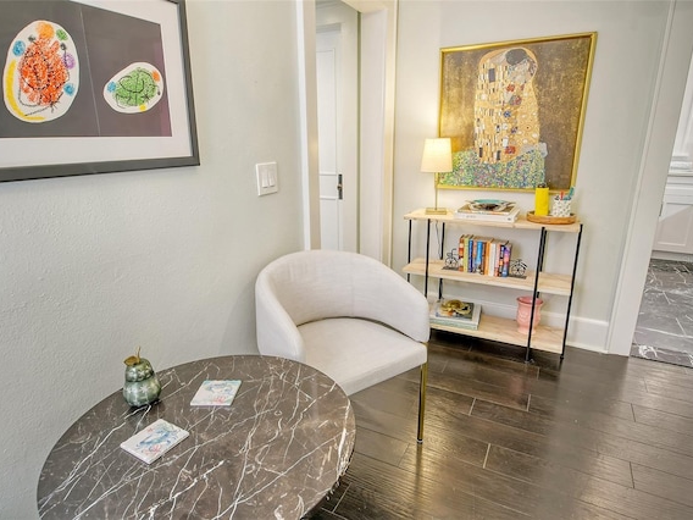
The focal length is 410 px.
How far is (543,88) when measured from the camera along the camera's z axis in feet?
8.12

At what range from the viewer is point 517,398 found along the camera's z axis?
2197 mm

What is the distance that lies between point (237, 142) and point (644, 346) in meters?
2.79

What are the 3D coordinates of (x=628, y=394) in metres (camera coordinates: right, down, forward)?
(1.49, 0.71, 2.23)

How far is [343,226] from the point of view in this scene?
3229 millimetres

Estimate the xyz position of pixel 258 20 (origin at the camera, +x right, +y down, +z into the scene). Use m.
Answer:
(-0.35, -0.94, 1.61)

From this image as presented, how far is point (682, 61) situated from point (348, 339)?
218 cm

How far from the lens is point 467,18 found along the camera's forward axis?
2.59m

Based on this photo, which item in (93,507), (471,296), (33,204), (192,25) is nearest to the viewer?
(93,507)

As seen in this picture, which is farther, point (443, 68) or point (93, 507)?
point (443, 68)

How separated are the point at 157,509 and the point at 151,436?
22 centimetres

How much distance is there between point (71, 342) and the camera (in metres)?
1.10

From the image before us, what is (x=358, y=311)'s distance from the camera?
1955 millimetres

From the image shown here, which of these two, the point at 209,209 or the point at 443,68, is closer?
the point at 209,209

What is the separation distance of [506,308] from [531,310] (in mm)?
356

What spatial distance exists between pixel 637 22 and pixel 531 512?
2.45 meters

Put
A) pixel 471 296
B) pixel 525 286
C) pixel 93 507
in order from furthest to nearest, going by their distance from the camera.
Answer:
pixel 471 296 → pixel 525 286 → pixel 93 507

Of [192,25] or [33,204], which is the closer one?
[33,204]

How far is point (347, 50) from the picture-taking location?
9.49ft

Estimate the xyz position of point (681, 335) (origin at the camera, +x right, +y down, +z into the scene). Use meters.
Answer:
(2.27, 0.51, 2.86)

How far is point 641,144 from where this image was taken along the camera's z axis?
7.66 feet

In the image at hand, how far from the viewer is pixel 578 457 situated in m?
1.79

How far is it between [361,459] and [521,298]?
5.08 ft
